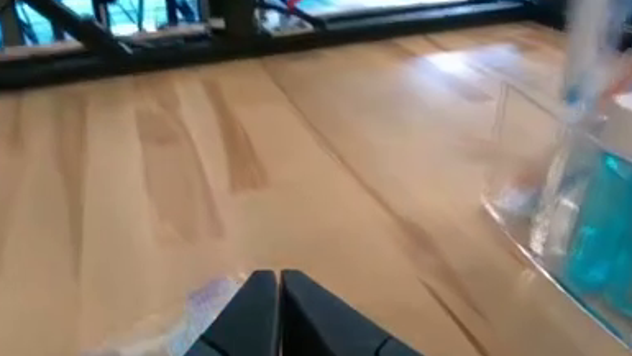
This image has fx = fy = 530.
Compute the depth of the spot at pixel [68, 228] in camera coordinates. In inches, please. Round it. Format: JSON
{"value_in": 12}
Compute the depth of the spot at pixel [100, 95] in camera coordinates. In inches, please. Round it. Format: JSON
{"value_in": 20}
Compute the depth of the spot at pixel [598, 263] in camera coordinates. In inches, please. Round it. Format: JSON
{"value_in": 10}
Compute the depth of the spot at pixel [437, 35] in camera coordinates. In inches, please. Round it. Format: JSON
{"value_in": 26}
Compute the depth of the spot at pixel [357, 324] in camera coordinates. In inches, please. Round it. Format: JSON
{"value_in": 3}
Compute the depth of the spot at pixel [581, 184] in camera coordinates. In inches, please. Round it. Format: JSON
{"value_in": 11}
